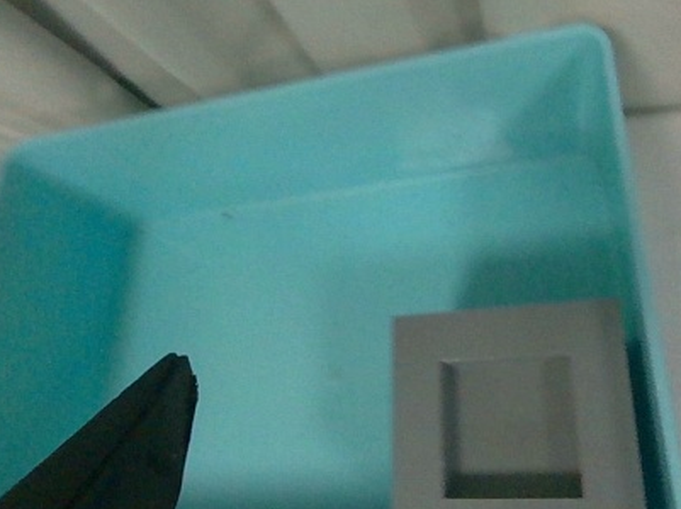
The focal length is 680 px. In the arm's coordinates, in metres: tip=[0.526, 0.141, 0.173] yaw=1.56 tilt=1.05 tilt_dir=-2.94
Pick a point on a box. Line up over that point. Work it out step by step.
Box: at (252, 233)
Spot straight below the gripper: (559, 482)
Gap right in the image ≈ -0.178 m
Gap up in the image ≈ 0.154 m
Image right, in the arm's axes = (cos(yaw), sin(yaw)) = (cos(1.56), sin(1.56)) = (0.011, 1.000)
Image up, in the arm's axes = (-sin(yaw), cos(yaw)) = (-1.000, 0.011)
Move = gap right × image right + gap up × image up = -0.178 × (0.011, 1.000) + 0.154 × (-1.000, 0.011) = (-0.156, -0.176) m
Target = tip + move = (0.526, 0.141) + (-0.156, -0.176) = (0.370, -0.035) m
Length of the move = √((-0.156)² + (-0.176)²) = 0.235 m
Lined up already (within 0.02 m)? 0.235 ≥ 0.02, so no
